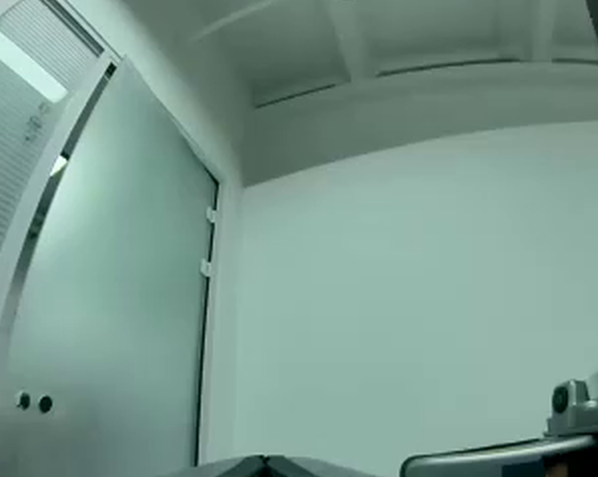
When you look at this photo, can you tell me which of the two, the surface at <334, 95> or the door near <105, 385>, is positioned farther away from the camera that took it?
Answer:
surface at <334, 95>
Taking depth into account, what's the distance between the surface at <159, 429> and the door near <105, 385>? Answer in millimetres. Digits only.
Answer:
289
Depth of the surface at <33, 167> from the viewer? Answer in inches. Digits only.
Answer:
26.3
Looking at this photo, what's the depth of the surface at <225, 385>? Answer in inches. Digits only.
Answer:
48.9
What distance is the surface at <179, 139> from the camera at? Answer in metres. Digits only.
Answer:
1.393
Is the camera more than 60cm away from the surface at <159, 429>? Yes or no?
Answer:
Yes
